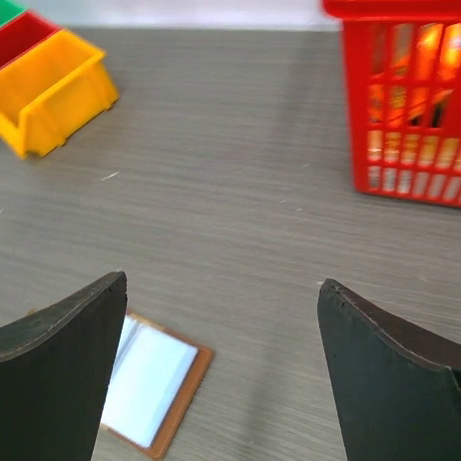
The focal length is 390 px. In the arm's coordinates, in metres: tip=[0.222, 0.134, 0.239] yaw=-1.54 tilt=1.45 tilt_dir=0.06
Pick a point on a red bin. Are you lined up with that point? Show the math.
Red bin: at (446, 74)
Where the gripper would land, going straight down: (281, 398)
Gap right in the image ≈ 0.141 m
Gap up in the image ≈ 0.170 m
Image right, in the arm's axes = (cos(yaw), sin(yaw)) = (cos(-1.54), sin(-1.54)) = (0.031, -1.000)
Image up, in the arm's axes = (-sin(yaw), cos(yaw)) = (1.000, 0.031)
Move = gap right * image right + gap up * image up = 0.141 * (0.031, -1.000) + 0.170 * (1.000, 0.031) = (0.174, -0.136) m
New position = tip + move = (0.222, 0.134) + (0.174, -0.136) = (0.396, -0.002) m
Distance to move = sqrt(0.174^2 + (-0.136)^2) = 0.221 m
Lined up (within 0.02 m)? 0.221 >= 0.02, so no
